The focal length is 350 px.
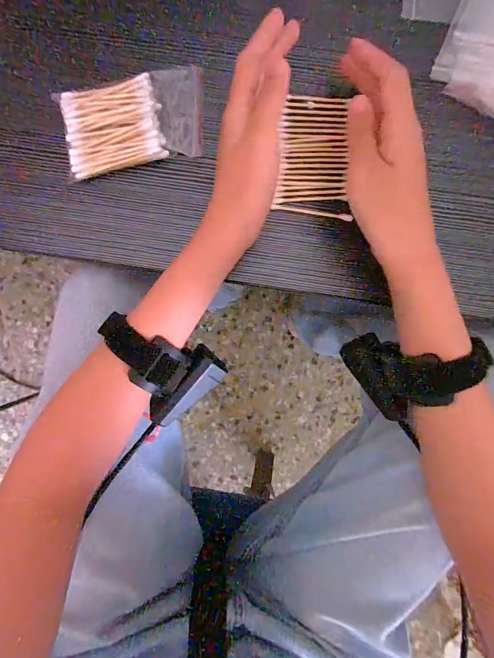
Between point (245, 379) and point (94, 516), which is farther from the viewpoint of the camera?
point (245, 379)

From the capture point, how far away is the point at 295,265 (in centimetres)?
28.7

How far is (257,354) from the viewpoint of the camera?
76.3cm

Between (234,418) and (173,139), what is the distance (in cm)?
61.4

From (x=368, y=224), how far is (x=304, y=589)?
1.083 feet

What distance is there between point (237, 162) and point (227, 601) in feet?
1.195

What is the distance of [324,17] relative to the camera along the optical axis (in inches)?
10.88

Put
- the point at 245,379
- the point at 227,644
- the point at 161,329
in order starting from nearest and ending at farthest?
1. the point at 161,329
2. the point at 227,644
3. the point at 245,379

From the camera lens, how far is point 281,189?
0.884 feet

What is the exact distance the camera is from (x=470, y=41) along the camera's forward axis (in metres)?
0.255

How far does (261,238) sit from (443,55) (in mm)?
201

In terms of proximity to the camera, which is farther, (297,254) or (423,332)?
(297,254)

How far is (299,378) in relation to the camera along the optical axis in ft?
2.544

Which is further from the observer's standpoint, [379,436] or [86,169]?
[379,436]

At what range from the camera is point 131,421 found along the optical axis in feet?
0.898

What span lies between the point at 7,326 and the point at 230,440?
55.0 cm

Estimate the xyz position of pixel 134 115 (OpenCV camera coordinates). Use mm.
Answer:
(-87, -165, 248)

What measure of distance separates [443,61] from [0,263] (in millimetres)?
809

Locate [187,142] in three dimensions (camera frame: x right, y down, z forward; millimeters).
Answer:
(-47, -149, 259)

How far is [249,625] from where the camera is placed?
329 mm

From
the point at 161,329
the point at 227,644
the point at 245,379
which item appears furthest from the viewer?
the point at 245,379

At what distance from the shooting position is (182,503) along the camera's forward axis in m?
0.359

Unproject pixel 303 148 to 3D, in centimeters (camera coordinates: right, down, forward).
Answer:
(4.4, -14.3, 26.2)
